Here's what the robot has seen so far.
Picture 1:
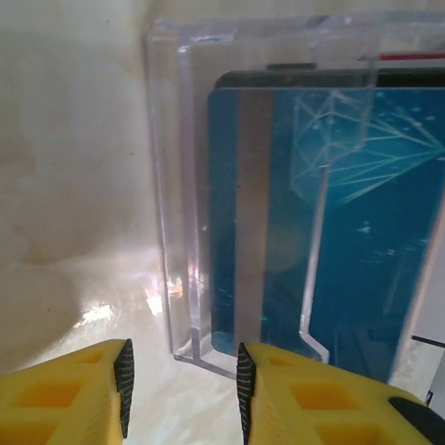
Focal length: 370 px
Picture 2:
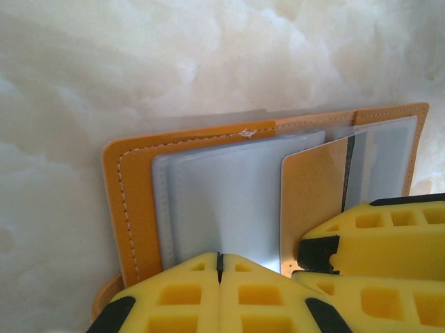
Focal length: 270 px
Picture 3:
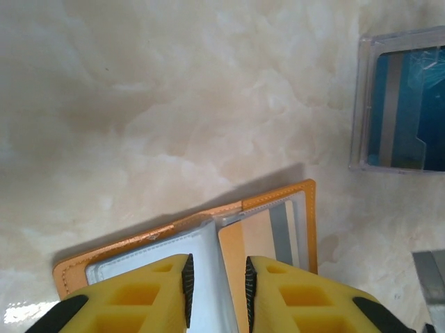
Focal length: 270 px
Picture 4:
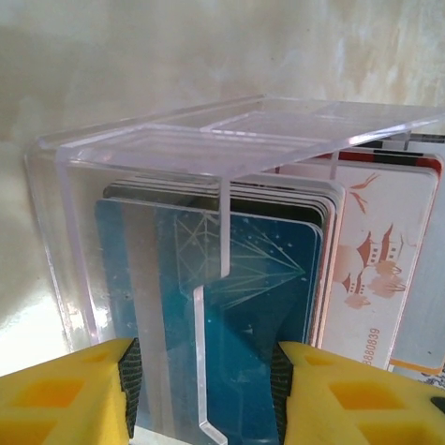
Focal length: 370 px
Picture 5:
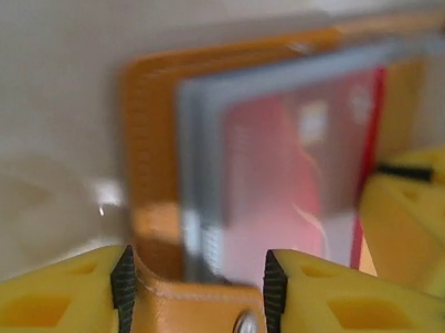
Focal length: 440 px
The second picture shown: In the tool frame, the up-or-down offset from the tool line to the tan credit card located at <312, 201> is 1 cm up.
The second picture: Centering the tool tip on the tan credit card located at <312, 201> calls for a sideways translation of 4 cm right.
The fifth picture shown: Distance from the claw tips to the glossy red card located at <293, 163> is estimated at 4 cm.
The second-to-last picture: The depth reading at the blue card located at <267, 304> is 9 cm.
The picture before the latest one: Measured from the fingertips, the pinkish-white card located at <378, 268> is 5 cm away.
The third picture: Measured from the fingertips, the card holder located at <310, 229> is 12 cm away.
